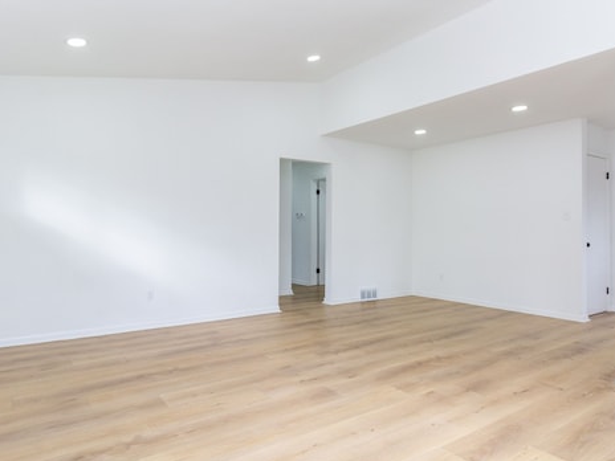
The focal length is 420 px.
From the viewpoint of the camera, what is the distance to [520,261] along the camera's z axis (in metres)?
5.75

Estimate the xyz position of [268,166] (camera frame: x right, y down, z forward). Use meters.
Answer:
(-0.51, -0.82, 5.37)

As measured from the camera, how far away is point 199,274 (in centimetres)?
482

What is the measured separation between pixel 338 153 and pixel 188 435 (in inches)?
181

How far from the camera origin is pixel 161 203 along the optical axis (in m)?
4.56

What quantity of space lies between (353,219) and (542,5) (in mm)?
3408

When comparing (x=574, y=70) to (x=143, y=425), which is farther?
(x=574, y=70)

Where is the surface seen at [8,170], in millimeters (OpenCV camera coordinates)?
(-2819, -568, 3763)

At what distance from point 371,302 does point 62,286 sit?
4.06 metres

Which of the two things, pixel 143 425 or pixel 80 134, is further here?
pixel 80 134

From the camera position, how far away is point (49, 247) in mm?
3937

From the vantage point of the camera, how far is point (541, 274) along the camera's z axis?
554 cm

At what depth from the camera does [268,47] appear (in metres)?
3.99

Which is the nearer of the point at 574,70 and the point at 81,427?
the point at 81,427

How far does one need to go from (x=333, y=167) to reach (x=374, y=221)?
3.70ft

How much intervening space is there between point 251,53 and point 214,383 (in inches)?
120

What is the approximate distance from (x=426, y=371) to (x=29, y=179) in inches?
155

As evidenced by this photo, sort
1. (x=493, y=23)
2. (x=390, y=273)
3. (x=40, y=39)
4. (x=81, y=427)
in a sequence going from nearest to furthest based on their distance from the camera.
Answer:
(x=81, y=427), (x=40, y=39), (x=493, y=23), (x=390, y=273)

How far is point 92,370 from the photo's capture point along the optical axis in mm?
3115

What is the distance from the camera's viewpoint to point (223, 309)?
16.4ft

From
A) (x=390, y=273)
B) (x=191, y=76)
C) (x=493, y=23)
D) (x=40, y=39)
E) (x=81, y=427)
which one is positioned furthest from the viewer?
(x=390, y=273)

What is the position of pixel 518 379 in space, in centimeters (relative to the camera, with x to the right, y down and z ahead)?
(150, 107, 312)

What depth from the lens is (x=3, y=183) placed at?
3738mm
